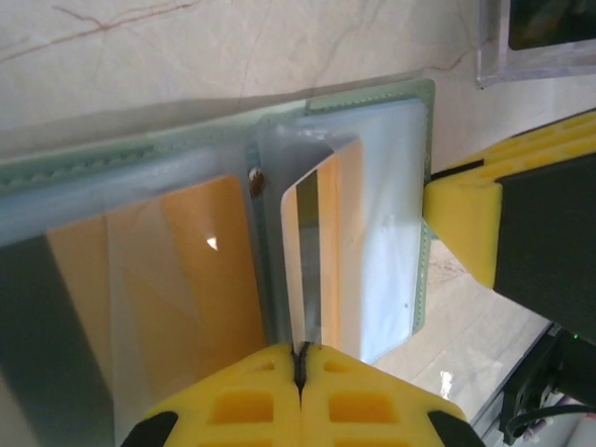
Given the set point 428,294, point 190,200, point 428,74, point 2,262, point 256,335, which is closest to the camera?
point 2,262

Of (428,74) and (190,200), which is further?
(428,74)

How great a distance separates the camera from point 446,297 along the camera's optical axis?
0.640ft

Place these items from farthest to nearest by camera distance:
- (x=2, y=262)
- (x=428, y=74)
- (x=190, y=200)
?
1. (x=428, y=74)
2. (x=190, y=200)
3. (x=2, y=262)

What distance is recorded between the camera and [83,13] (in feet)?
0.222

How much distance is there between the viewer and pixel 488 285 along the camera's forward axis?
0.123 m

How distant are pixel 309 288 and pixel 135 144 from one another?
0.207 feet

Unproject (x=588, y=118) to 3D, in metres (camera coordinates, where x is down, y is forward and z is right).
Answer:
(-0.034, 0.128, 0.095)

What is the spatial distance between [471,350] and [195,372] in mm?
192

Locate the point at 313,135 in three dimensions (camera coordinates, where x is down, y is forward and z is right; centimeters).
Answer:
(-2.4, 10.5, 0.4)

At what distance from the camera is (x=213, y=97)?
0.287 feet

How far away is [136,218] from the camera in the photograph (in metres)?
0.082

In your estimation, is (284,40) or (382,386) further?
(284,40)

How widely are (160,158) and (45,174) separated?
0.021m

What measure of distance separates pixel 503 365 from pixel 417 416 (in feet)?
0.914

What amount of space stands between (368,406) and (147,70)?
0.247ft

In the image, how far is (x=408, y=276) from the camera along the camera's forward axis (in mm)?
153

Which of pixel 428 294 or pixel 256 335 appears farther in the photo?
pixel 428 294

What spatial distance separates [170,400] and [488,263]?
98 millimetres

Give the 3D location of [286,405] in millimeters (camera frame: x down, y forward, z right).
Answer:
(29, 64, -2)

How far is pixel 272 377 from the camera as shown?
0.242 feet

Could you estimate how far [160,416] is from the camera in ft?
0.200

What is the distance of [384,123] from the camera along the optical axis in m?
0.120
